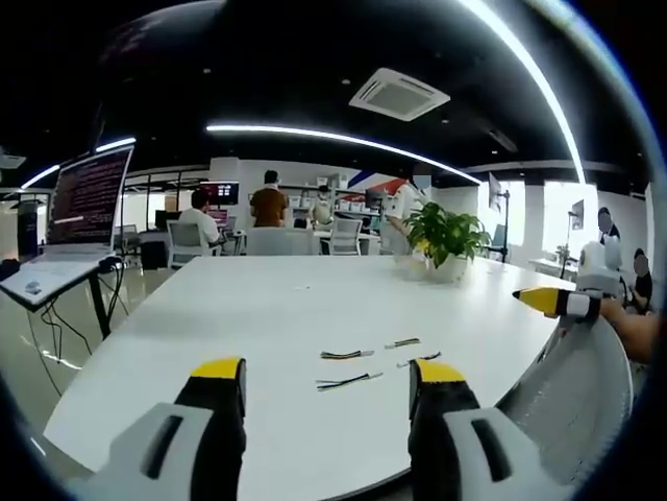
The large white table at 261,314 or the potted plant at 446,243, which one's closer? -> The large white table.
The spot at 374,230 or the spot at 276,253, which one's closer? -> The spot at 276,253.
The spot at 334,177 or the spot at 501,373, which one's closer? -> The spot at 501,373.
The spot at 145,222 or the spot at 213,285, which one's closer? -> The spot at 213,285.
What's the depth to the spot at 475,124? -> About 8.5 feet.
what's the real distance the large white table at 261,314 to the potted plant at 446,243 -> About 2.4 feet.
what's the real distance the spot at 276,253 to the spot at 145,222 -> About 17.4 feet.
